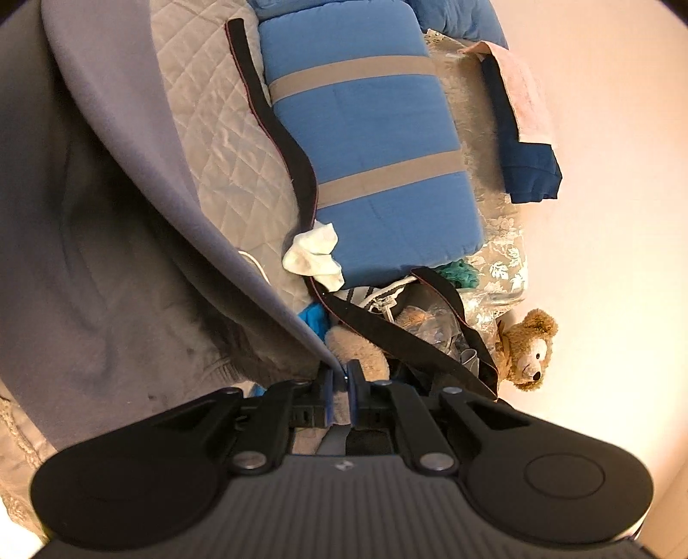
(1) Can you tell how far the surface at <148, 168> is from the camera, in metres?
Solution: 0.102 metres
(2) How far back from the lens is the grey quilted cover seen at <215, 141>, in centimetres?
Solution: 34.9 centimetres
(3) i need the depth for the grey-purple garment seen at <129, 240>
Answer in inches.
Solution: 7.5 inches
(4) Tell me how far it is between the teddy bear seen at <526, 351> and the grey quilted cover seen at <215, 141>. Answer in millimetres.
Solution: 857 millimetres
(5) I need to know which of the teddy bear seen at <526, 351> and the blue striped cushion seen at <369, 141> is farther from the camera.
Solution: the teddy bear
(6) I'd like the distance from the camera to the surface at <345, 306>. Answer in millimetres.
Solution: 530 millimetres
